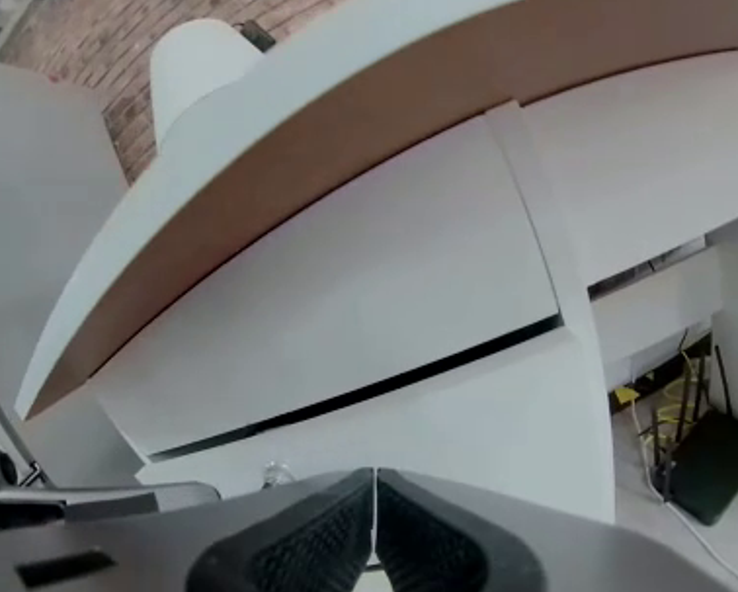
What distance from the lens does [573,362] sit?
0.337 feet

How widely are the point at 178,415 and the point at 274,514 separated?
135mm

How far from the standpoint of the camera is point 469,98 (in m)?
0.070

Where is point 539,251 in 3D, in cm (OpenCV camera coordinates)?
(6.2, -1.7, 9.7)

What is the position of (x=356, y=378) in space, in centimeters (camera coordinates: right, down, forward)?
(-0.6, 3.6, 12.6)

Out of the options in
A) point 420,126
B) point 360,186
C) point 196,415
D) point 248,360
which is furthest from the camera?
point 196,415

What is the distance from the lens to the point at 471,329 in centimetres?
11.0

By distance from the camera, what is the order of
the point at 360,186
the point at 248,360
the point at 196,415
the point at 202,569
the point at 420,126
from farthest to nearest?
the point at 196,415, the point at 248,360, the point at 360,186, the point at 420,126, the point at 202,569

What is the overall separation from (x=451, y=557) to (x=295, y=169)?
108 mm

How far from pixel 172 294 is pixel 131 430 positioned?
0.528 feet

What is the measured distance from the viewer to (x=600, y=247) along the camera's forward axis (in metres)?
0.096

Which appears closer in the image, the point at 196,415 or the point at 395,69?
the point at 395,69

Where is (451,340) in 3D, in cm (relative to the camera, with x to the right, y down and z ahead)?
(3.3, 1.8, 11.3)

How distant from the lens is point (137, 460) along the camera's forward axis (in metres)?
0.369

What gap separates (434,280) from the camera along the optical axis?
4.23 inches

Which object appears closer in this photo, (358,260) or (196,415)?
(358,260)

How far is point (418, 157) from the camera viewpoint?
0.095 m

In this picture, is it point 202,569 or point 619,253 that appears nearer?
point 202,569

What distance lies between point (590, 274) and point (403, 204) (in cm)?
7.9

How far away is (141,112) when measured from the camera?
0.645 meters

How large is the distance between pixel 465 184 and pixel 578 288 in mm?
58

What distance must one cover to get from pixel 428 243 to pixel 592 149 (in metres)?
0.072

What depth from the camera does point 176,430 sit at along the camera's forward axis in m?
0.167
